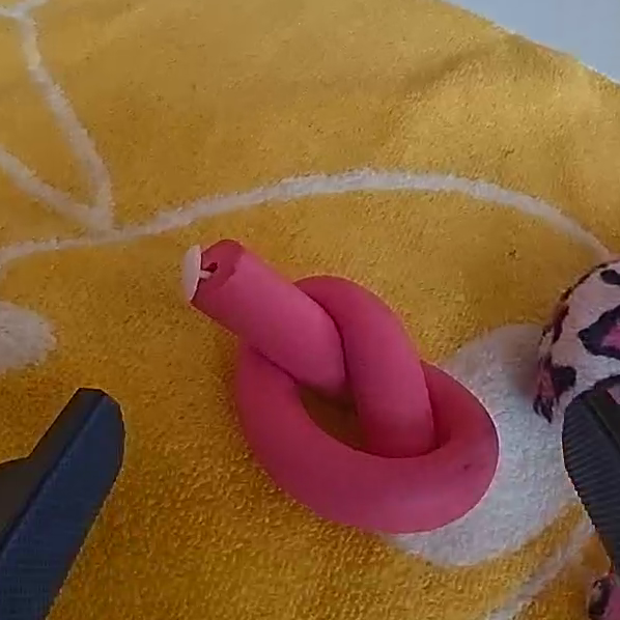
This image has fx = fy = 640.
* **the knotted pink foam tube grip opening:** 0.041 m
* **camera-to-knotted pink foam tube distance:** 0.131 m
